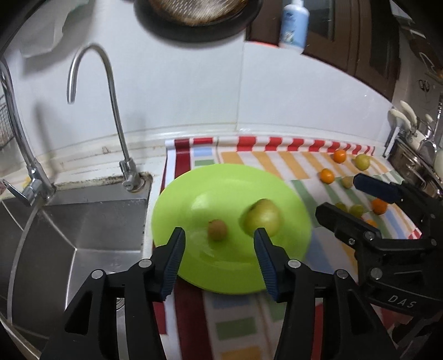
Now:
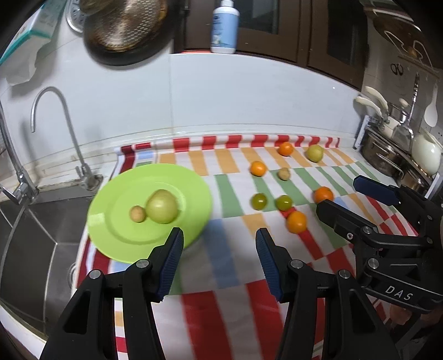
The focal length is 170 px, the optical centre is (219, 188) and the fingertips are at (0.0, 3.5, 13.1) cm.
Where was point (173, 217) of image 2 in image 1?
[275, 232]
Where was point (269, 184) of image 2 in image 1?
[337, 192]
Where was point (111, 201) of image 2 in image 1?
[180, 209]
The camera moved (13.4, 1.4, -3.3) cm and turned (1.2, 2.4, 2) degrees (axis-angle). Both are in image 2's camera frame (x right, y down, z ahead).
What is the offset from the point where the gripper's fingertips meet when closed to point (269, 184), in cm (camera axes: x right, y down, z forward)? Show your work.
In image 1: (337, 192)
Lens distortion: too large to triangulate
Estimated depth ~ 33.9 cm
Right of the camera ~ 10.2 cm
Down from the camera ~ -0.7 cm
Offset = (right, down, depth) - fingertips = (10.2, -0.7, 33.9) - (0.0, 3.5, 13.1) = (10.2, -4.2, 20.8) cm
Between the fingers? no
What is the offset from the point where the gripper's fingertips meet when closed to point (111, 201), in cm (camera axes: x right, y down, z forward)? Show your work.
In image 1: (180, 209)
Lens distortion: too large to triangulate
Estimated depth ~ 26.6 cm
Right of the camera ~ -19.9 cm
Down from the camera ~ 2.4 cm
Offset = (right, down, depth) - fingertips = (-19.9, 2.4, 26.6) - (0.0, 3.5, 13.1) = (-19.9, -1.1, 13.5) cm
Between the fingers? no
